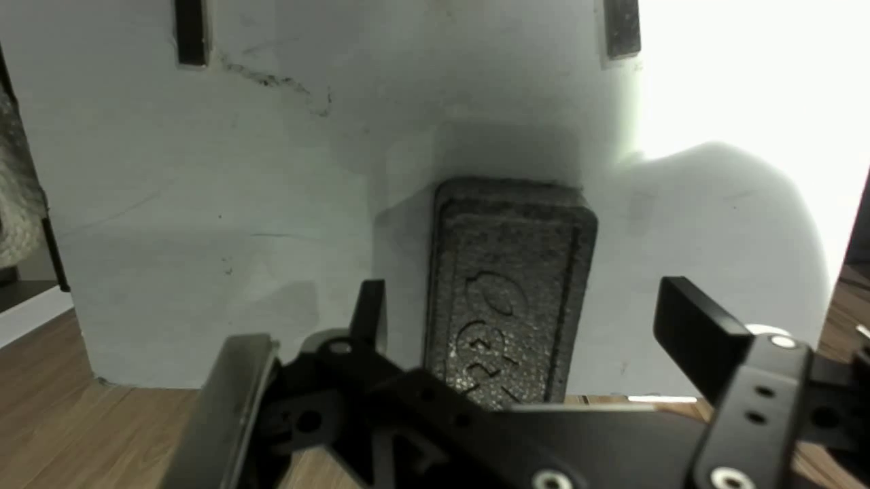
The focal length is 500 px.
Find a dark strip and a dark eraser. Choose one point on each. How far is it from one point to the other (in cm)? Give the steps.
Dark strip: at (192, 32), depth ≈ 17.0 cm
Dark eraser: at (512, 264), depth ≈ 15.0 cm
Gap across the image ≈ 13.2 cm
Depth gap = 17.0 - 15.0 = 2.0 cm
Total distance = √(gap across the image² + depth gap²) = √(13.2² + 2.0²) = 13.4 cm
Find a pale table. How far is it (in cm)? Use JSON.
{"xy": [170, 204], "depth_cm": 19.0}
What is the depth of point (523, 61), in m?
0.163
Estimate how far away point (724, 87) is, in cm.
16.0
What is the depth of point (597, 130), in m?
0.167
